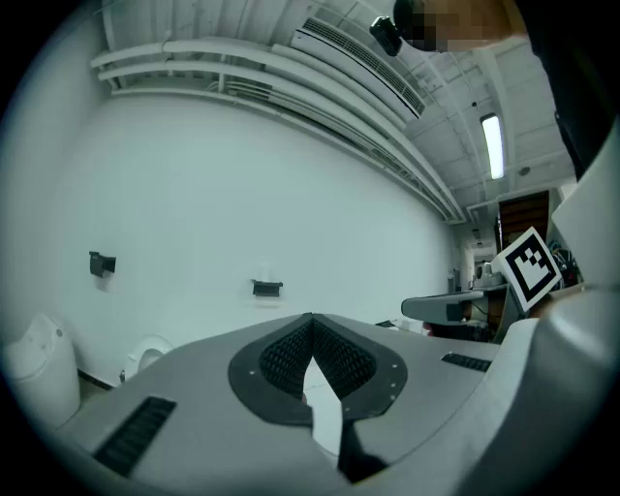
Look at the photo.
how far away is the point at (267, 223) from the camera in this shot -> 1.00 m
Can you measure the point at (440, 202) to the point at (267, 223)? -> 3.15 m
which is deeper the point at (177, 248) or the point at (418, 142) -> the point at (418, 142)
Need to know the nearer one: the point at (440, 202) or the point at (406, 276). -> the point at (406, 276)
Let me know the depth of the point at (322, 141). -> 1.34 m
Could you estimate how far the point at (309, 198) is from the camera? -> 1.18 m
